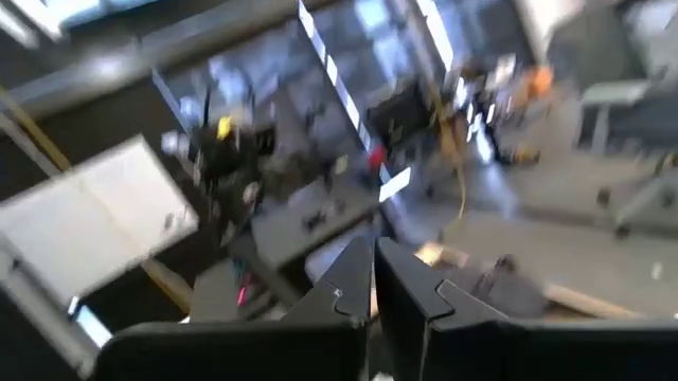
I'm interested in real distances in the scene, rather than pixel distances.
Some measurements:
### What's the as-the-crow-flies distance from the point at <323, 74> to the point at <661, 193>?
2.93 meters

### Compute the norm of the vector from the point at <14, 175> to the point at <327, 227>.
2.94 meters

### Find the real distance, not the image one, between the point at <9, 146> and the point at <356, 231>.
3.04 meters

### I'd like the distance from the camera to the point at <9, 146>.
2.62 meters

